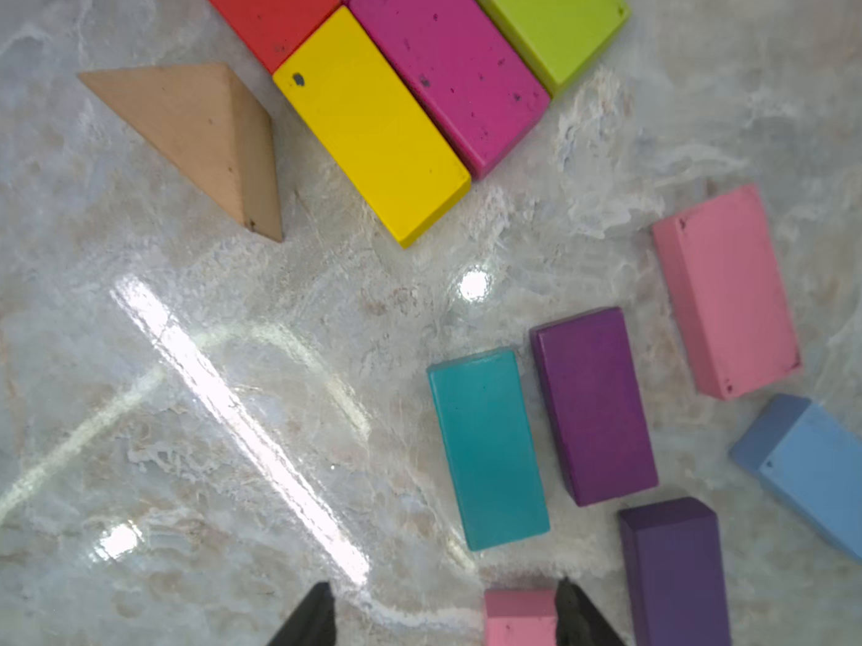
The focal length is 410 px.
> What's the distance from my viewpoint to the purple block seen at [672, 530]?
roughly 0.146 metres
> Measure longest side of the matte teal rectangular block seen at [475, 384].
roughly 0.063 metres
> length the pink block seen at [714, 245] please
roughly 0.062 metres
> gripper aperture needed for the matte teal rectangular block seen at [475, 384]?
roughly 0.029 metres
